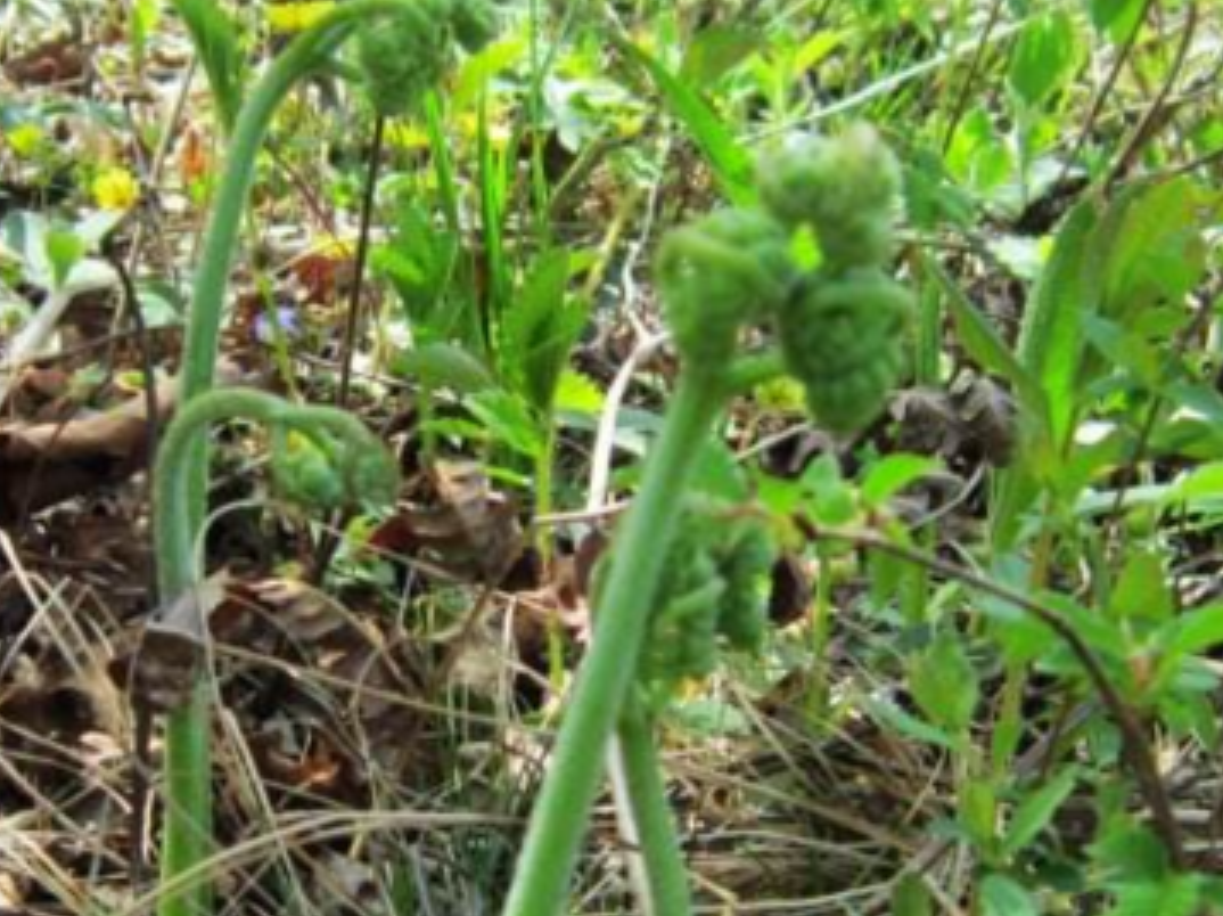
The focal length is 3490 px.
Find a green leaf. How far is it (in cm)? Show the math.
Location: (1060, 319)
Endpoints: (1057, 446), (1077, 206)
Span in pixels = √((1077 - 1057)² + (446 - 206)²) = 241 px
Actual span ≈ 5.4 cm
Distance from the camera = focal length × actual span / span in pixels = 3490 × 5.4 / 241 = 78.2 cm
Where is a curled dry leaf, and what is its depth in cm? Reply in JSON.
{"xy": [59, 459], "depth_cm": 95.1}
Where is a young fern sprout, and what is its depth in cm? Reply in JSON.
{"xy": [394, 83], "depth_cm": 71.8}
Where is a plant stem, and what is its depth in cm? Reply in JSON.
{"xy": [182, 586], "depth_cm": 75.4}
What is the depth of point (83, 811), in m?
0.864
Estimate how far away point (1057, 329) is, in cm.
78.2
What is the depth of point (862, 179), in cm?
57.6
